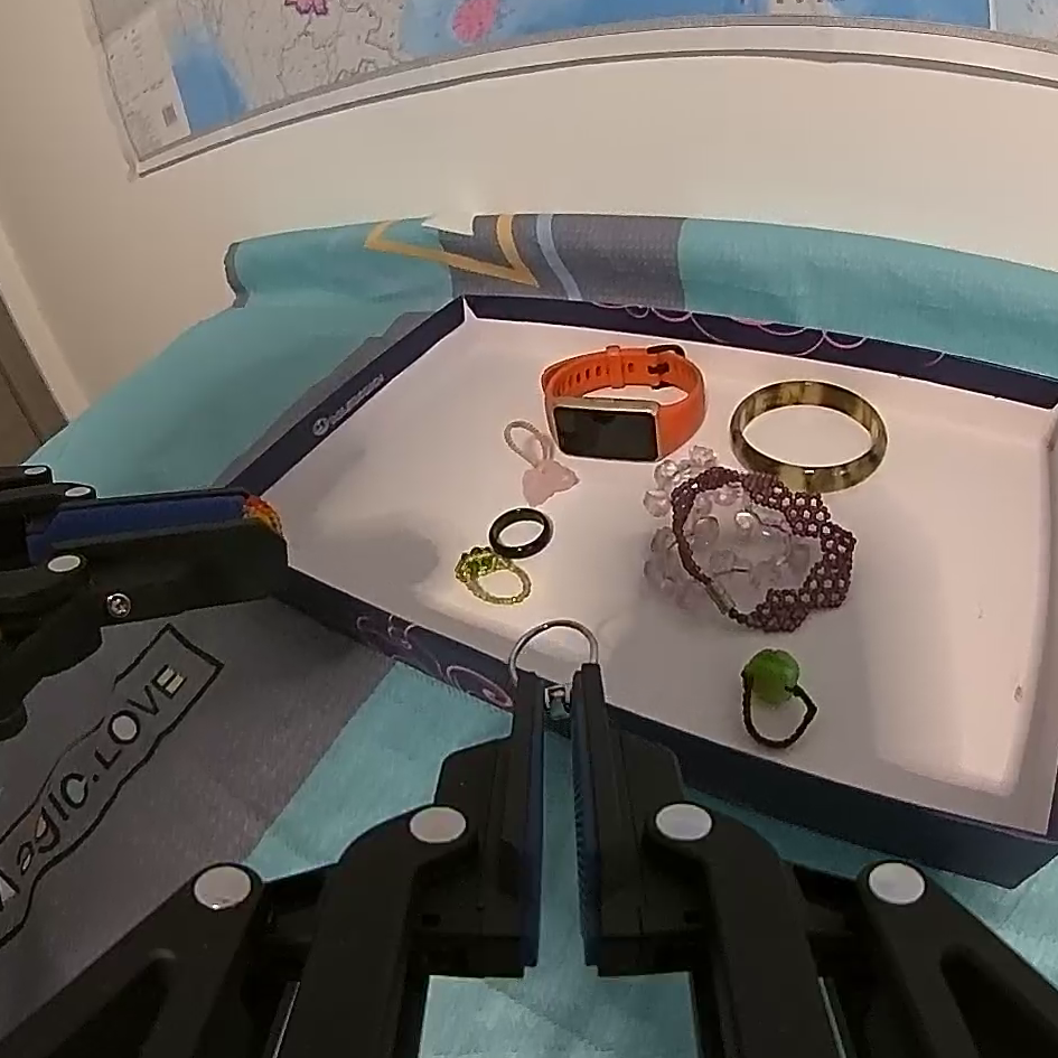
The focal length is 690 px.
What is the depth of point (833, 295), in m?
0.310
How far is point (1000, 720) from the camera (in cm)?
15.6
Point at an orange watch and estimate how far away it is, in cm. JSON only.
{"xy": [588, 428], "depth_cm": 26.3}
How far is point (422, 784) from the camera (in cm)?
18.3
